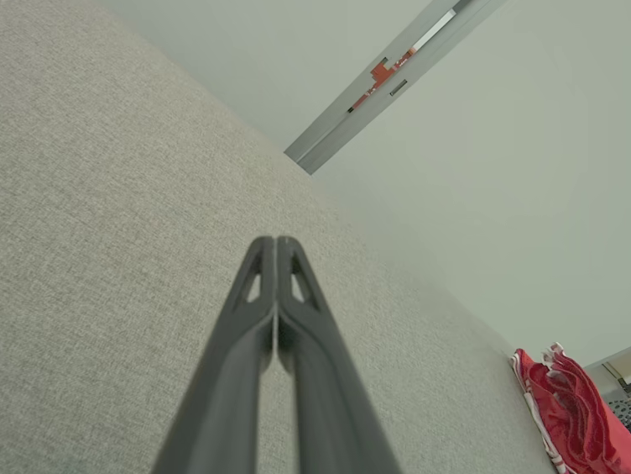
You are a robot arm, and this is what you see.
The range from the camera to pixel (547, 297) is 105.3 centimeters.
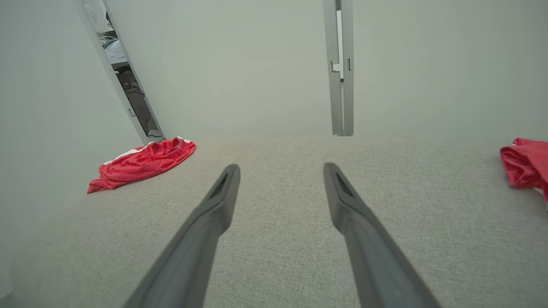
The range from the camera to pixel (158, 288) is 5.4 centimeters.
